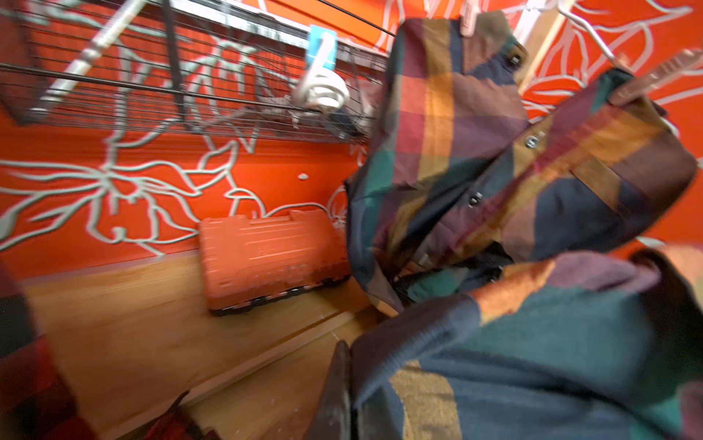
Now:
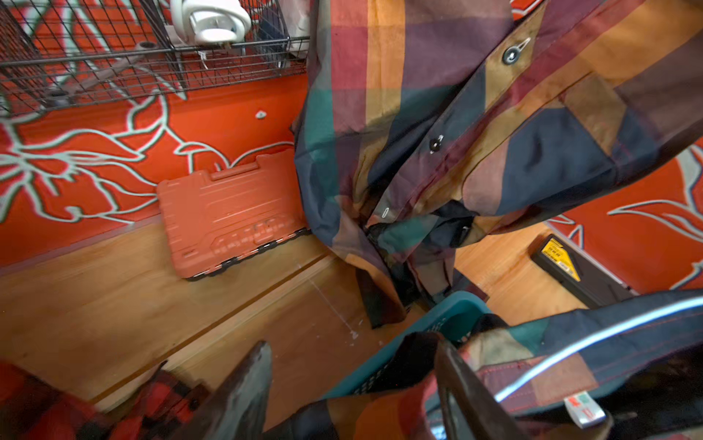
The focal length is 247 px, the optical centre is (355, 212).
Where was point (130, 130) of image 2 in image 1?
[199, 169]
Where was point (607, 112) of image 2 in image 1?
[607, 181]
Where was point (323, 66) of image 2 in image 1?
[391, 135]
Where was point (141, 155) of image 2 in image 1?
[198, 192]
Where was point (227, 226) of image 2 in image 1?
[263, 264]
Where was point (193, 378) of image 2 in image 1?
[204, 425]
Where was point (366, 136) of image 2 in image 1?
[408, 194]
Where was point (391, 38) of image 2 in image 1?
[442, 123]
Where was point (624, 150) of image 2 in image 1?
[625, 207]
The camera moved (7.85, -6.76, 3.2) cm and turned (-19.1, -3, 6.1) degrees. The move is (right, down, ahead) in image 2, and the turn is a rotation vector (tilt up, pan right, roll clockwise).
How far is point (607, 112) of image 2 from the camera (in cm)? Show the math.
Match in image 1: (607, 181)
Lens distortion: small
Without the rotation = (607, 181) rotated by (19.1, 3, -6.1) degrees = (661, 50)
Disparity in y = 50 - 112 = -62 px
Pixels from centre = 50 - 212 = -162 px
Depth = (focal length · move down - pixels from centre · move ahead) / disparity = (247 · (-6.76) - (-162) · 3.2) / (-62) = (-1669.72 - (-518.4)) / (-62) = -1151.32 / (-62) = 18.6 cm
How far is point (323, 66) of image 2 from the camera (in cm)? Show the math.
Match in image 1: (391, 135)
Lens distortion: small, but non-square pixels can throw off triangulation
Depth ≈ 24.2 cm
